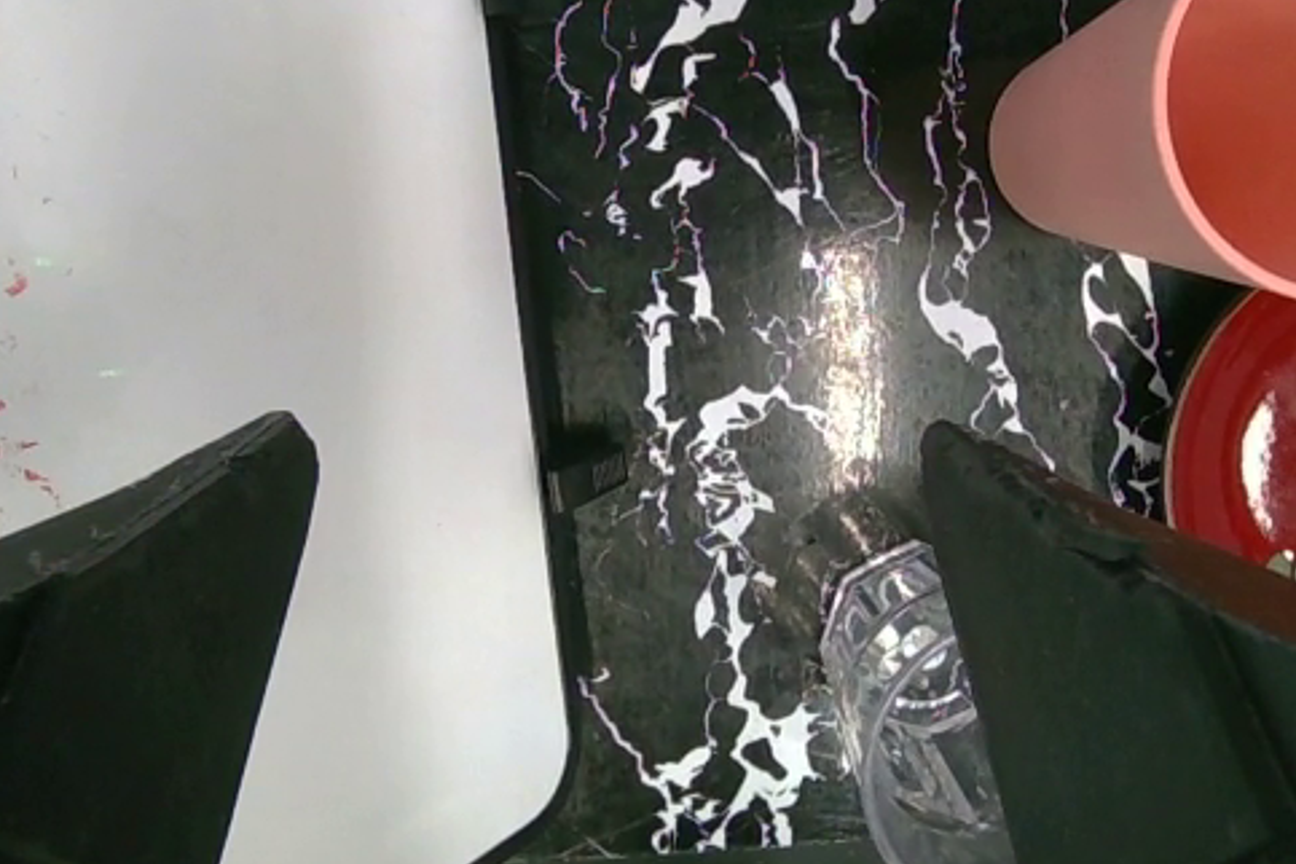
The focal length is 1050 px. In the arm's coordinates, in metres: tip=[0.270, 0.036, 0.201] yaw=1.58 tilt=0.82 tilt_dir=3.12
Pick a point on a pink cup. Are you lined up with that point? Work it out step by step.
Pink cup: at (1270, 119)
Spot straight below the gripper: (605, 337)
Error right in the picture ~ 0.185 m
Error up in the picture ~ 0.067 m
Picture right, in the arm's axes = (cos(yaw), sin(yaw)) = (cos(1.58), sin(1.58)) = (-0.009, 1.000)
Picture up, in the arm's axes = (-sin(yaw), cos(yaw)) = (-1.000, -0.009)
Move = error right * picture right + error up * picture up = 0.185 * (-0.009, 1.000) + 0.067 * (-1.000, -0.009) = (-0.069, 0.184) m
New position = tip + move = (0.270, 0.036) + (-0.069, 0.184) = (0.201, 0.220) m
Length of the move = sqrt((-0.069)**2 + 0.184**2) = 0.197 m
Lined up (within 0.02 m)? 0.197 >= 0.02, so no
